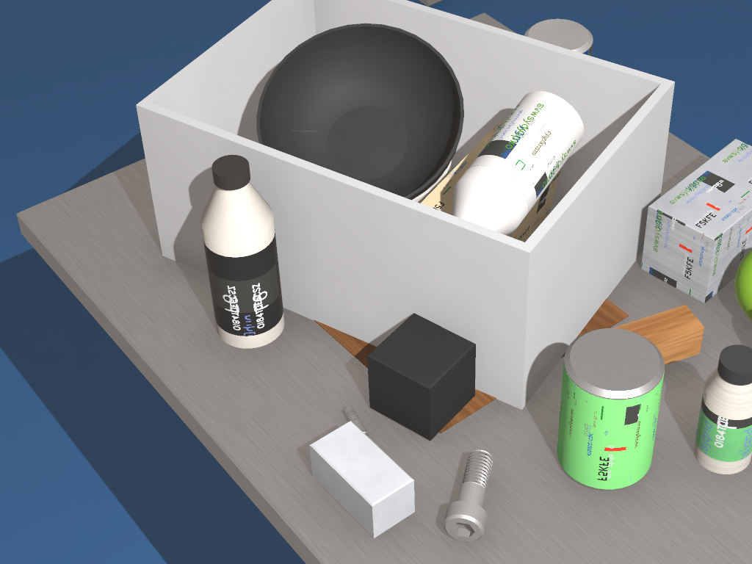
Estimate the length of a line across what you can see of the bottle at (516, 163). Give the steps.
Real size ~ 6.2 cm
Endpoints: (488, 142), (547, 186)
Size in pixels = sqrt((547 - 488)**2 + (186 - 142)**2) = 74 px
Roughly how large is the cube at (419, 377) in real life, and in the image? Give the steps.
Real size ~ 8.5 cm
Endpoints: (396, 421), (446, 329)
Size in pixels = sqrt((446 - 396)**2 + (421 - 329)**2) = 105 px
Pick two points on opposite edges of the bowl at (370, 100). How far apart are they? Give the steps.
Real size ~ 17.6 cm
Endpoints: (277, 66), (460, 134)
Size in pixels = sqrt((460 - 277)**2 + (134 - 66)**2) = 195 px
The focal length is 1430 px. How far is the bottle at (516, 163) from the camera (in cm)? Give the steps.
Distance = focal length * real size / size in pixels = 1430 * 6.2 / 74 = 119.8 cm
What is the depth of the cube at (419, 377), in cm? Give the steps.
Distance = focal length * real size / size in pixels = 1430 * 8.5 / 105 = 115.8 cm
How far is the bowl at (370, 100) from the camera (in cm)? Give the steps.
Distance = focal length * real size / size in pixels = 1430 * 17.6 / 195 = 129.1 cm
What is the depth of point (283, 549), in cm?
185.8
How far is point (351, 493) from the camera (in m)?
1.076
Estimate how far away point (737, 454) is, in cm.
110.0
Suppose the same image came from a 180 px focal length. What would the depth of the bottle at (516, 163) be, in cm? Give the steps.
Distance = focal length * real size / size in pixels = 180 * 6.2 / 74 = 15.1 cm
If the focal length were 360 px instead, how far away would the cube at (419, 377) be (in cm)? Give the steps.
Distance = focal length * real size / size in pixels = 360 * 8.5 / 105 = 29.1 cm
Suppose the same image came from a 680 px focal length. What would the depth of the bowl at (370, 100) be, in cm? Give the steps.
Distance = focal length * real size / size in pixels = 680 * 17.6 / 195 = 61.4 cm
